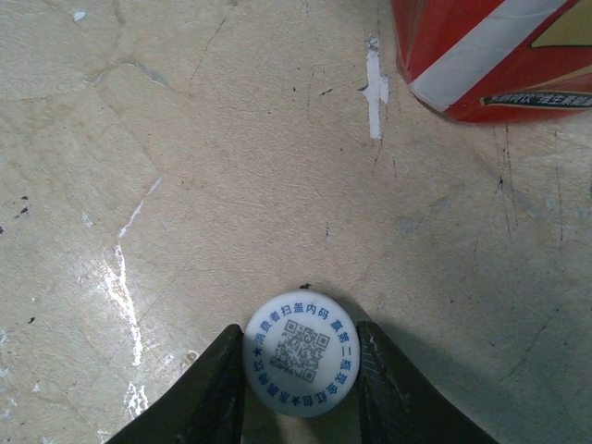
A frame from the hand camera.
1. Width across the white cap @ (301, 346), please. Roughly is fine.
3 cm, roughly.
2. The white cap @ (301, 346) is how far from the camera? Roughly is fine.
It's about 9 cm away.
